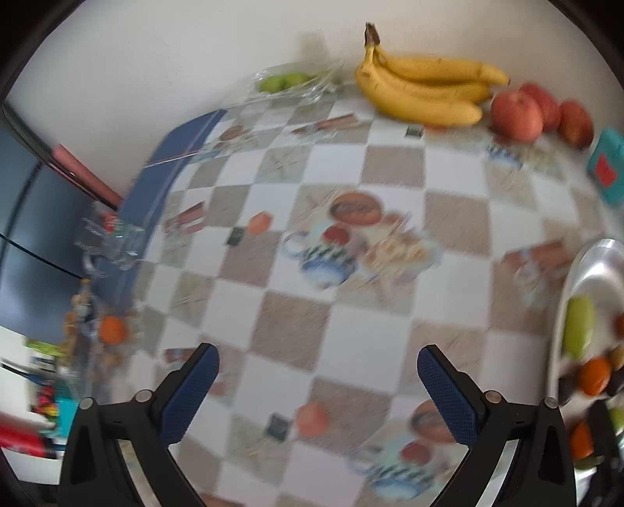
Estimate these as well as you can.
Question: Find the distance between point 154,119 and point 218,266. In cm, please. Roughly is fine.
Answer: approximately 60cm

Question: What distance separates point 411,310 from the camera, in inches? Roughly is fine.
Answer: approximately 7in

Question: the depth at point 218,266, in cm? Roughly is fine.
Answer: approximately 25cm

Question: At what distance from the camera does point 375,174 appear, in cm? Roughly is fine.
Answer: approximately 23cm

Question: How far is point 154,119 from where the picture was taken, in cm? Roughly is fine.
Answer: approximately 46cm

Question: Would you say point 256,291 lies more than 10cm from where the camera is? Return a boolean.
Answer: true

